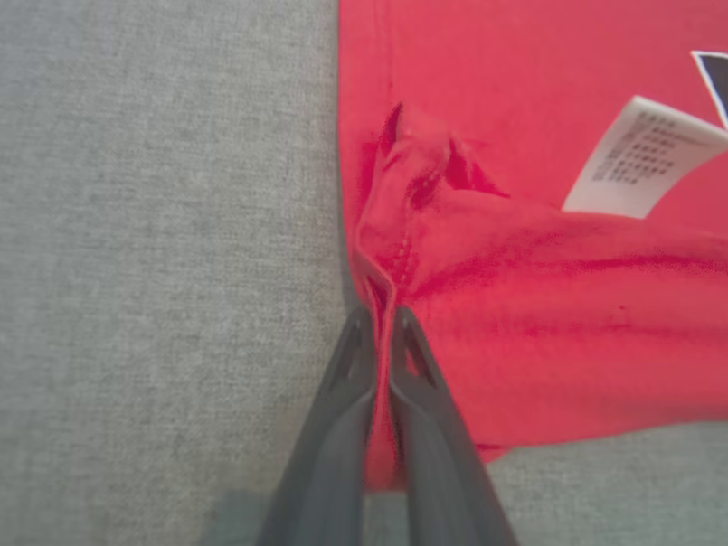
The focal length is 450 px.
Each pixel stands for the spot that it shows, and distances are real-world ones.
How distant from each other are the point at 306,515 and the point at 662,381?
9.9cm

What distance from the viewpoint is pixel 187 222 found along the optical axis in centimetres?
11.3

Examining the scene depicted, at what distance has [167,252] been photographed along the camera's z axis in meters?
0.109

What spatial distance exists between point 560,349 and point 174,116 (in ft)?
0.391

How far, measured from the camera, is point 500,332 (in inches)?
4.27

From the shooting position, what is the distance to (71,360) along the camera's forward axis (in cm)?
9.8

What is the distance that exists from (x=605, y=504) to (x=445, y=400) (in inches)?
2.51

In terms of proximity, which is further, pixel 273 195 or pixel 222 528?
pixel 273 195

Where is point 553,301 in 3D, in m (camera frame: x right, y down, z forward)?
(0.048, 0.007, 0.112)

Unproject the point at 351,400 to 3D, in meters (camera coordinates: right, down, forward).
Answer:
(-0.002, 0.021, 0.076)

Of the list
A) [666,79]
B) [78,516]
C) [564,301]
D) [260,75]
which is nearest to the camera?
[78,516]

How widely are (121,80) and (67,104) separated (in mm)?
15

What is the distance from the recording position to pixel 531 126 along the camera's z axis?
5.41 inches

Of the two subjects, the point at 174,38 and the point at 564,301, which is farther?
the point at 174,38

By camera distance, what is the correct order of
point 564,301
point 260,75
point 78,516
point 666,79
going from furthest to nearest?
point 666,79
point 260,75
point 564,301
point 78,516

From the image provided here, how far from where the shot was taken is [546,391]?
4.15 inches

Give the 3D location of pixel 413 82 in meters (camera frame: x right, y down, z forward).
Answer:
(0.016, -0.060, 0.138)

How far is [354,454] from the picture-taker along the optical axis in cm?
6.7

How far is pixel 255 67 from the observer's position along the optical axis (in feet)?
0.440

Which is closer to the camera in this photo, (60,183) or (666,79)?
(60,183)

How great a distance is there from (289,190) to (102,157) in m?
0.048

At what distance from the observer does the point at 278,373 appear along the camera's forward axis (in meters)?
0.103

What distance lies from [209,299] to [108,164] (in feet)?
0.151
